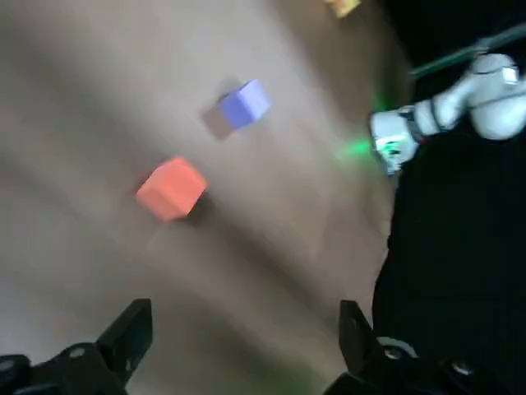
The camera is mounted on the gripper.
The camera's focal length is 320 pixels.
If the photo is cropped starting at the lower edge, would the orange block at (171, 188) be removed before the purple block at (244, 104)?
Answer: yes
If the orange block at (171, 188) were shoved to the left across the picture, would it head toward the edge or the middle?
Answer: the edge
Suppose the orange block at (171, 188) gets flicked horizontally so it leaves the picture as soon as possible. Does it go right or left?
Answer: left
